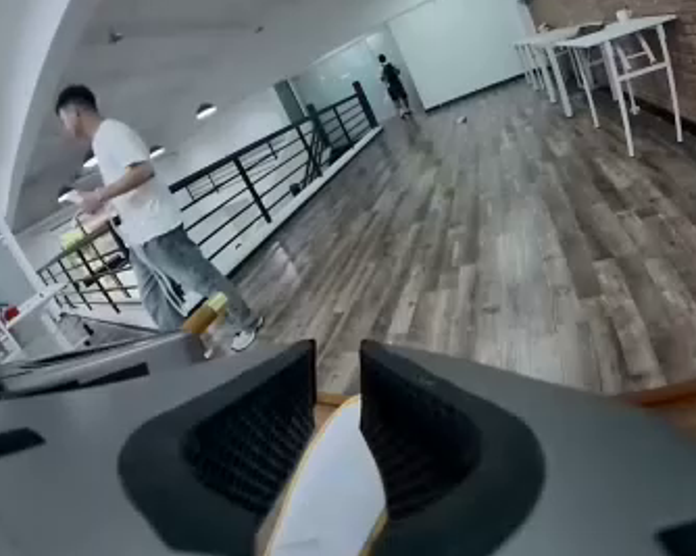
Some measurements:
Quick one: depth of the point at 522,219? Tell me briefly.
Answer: The range from the camera to the point at 522,219 is 1.60 m.
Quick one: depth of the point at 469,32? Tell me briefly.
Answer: The range from the camera to the point at 469,32 is 3.82 m.
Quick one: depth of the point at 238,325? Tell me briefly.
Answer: The range from the camera to the point at 238,325 is 1.92 m.
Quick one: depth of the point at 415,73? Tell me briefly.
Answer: The range from the camera to the point at 415,73 is 4.38 m.
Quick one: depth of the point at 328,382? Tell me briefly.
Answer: The range from the camera to the point at 328,382 is 1.35 m.
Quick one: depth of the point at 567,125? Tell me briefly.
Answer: The range from the camera to the point at 567,125 is 2.19 m.
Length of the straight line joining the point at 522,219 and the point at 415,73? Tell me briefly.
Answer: From the point at 522,219 to the point at 415,73 it is 4.11 m.
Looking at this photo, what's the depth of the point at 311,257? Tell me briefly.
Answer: Relative to the camera, the point at 311,257 sits at a depth of 2.48 m.
